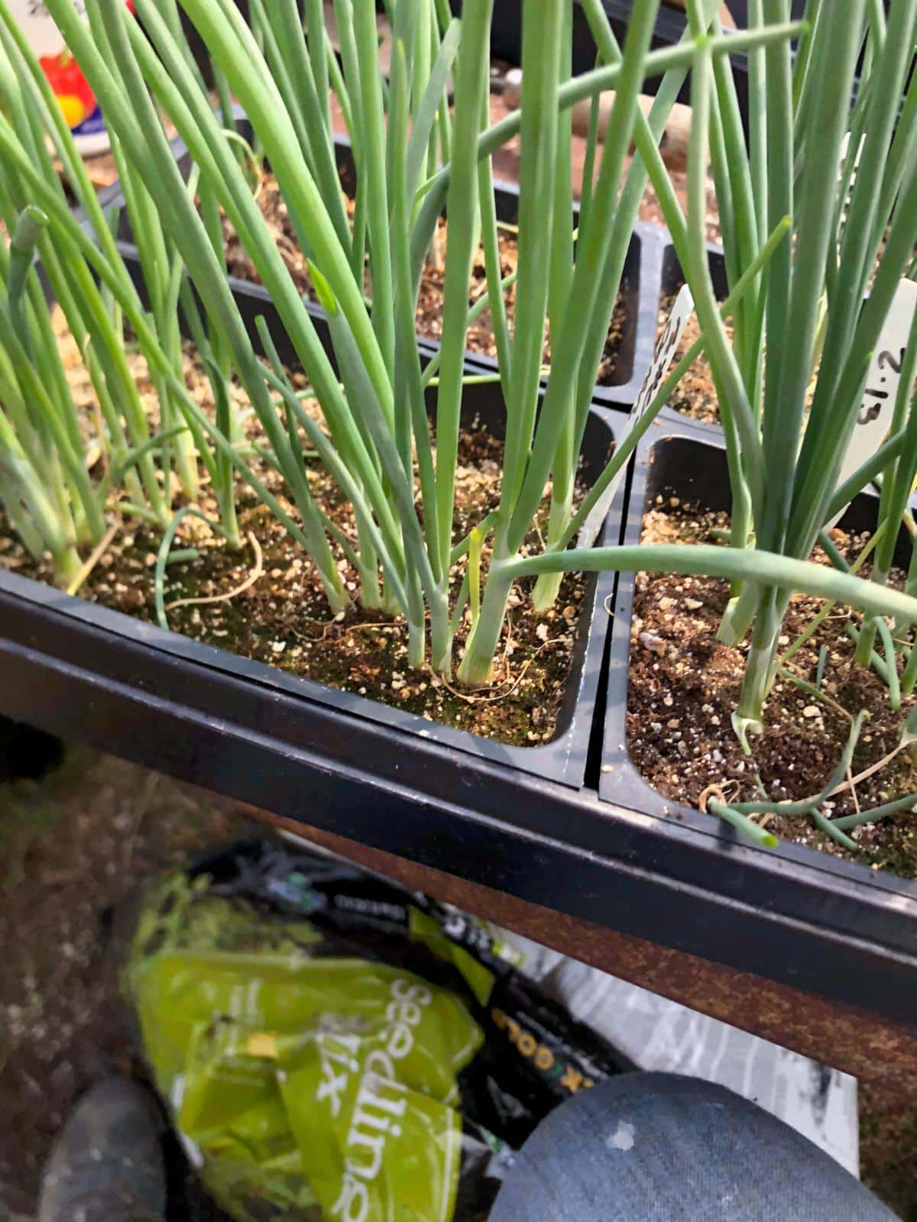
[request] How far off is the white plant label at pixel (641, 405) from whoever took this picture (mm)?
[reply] 332
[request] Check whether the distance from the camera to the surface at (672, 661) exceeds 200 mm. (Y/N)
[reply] Y
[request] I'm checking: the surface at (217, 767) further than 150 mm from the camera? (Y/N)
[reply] Y
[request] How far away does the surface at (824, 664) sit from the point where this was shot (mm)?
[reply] 379
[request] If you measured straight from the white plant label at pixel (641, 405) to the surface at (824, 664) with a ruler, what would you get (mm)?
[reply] 115
